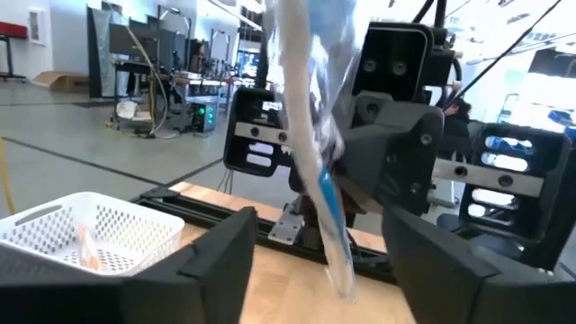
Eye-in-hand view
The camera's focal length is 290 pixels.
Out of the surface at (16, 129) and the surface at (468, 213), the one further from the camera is the surface at (16, 129).
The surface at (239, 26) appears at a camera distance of 5.08 m.
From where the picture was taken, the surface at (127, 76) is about 4.47 m away.
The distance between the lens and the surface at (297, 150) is 0.08 m.
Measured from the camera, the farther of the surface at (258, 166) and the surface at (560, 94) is the surface at (560, 94).
